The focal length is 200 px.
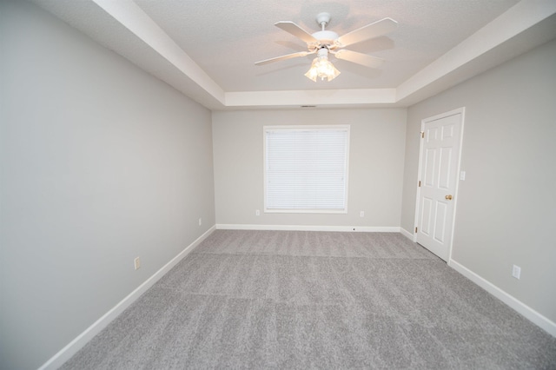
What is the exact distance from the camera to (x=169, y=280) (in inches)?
97.5

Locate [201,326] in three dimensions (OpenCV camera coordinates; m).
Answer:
(-0.67, 1.24, 1.79)

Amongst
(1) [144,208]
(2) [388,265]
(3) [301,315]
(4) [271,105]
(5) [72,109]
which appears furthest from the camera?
(4) [271,105]

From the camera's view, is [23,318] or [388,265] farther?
[388,265]

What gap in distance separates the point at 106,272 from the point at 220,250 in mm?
1599

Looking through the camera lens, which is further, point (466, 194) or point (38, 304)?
point (466, 194)

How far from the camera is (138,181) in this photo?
2.19 metres

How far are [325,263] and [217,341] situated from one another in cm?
169

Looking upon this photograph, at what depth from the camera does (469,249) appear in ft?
8.20

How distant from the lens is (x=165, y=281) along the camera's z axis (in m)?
2.45

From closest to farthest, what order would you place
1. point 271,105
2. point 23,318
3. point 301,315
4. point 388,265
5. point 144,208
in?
point 23,318 < point 301,315 < point 144,208 < point 388,265 < point 271,105

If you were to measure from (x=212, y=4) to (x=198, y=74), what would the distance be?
3.85 ft

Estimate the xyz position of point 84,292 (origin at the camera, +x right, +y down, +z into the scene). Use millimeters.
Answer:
(-1544, 857, 1634)

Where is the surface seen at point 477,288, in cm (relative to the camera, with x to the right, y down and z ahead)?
(223, 116, 229)

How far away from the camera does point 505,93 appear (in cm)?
210

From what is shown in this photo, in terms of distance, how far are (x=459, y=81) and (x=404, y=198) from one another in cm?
208

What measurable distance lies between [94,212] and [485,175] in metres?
3.93

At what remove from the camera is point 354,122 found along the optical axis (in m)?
3.92

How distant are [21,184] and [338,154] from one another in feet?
13.0

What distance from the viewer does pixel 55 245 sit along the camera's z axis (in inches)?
56.2

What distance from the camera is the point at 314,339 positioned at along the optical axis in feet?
5.43

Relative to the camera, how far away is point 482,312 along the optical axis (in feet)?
6.36
